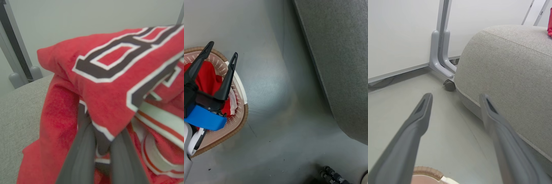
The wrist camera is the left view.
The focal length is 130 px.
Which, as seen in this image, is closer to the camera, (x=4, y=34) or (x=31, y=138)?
(x=31, y=138)

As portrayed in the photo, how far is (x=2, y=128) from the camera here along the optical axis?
192 millimetres

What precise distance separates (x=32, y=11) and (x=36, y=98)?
36.1cm

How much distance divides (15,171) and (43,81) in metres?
0.175

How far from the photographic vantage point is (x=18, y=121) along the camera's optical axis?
19.4 cm

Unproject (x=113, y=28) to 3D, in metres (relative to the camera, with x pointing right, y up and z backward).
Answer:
(0.107, 0.323, -0.621)

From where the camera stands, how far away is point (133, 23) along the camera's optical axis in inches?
26.21

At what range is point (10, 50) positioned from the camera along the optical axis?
1.528 ft

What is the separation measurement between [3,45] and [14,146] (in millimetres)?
415

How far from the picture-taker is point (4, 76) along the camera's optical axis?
498 mm

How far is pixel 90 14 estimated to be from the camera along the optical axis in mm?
526

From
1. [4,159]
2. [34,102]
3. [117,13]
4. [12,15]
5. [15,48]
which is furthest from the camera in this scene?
[117,13]

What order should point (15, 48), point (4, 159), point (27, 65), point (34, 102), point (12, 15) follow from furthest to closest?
1. point (27, 65)
2. point (15, 48)
3. point (12, 15)
4. point (34, 102)
5. point (4, 159)

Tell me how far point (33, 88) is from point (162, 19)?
0.897 metres

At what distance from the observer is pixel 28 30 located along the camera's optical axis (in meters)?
0.456

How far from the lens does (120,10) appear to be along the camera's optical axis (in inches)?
22.80

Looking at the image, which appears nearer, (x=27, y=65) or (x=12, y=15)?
(x=12, y=15)

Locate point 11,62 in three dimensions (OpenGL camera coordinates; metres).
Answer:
(-0.301, 0.112, -0.487)

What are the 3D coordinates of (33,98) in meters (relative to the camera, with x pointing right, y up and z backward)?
(-0.103, -0.011, -0.228)

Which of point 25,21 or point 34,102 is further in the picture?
point 25,21

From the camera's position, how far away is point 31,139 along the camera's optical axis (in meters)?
0.166

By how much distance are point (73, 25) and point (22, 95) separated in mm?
395

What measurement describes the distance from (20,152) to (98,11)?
1.897 feet
